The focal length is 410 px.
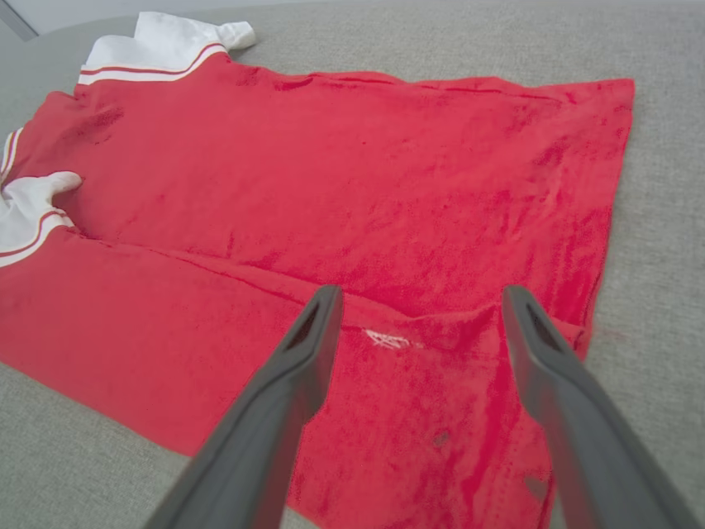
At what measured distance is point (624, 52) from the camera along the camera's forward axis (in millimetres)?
223

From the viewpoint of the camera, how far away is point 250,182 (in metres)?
0.253

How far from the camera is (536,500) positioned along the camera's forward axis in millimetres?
128

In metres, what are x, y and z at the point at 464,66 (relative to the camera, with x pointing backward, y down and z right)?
(-0.255, -0.129, 0.072)

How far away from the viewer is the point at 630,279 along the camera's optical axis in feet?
0.499

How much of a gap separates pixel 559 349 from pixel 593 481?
28 mm

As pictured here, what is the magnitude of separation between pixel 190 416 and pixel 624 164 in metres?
0.235

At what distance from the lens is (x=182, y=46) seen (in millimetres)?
351

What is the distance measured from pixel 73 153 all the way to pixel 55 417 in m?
0.205

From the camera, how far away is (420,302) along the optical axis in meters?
0.176

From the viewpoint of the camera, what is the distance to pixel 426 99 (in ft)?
0.793

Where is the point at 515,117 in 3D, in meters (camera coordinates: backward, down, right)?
(-0.212, -0.081, 0.089)

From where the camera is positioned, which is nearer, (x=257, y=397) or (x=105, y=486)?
(x=257, y=397)

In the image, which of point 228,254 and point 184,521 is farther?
point 228,254

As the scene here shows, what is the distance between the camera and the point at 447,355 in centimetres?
15.9

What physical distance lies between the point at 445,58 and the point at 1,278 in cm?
31.1

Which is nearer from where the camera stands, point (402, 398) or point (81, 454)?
point (402, 398)

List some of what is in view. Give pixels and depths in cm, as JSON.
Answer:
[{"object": "garment", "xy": [354, 170], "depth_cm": 23.0}]
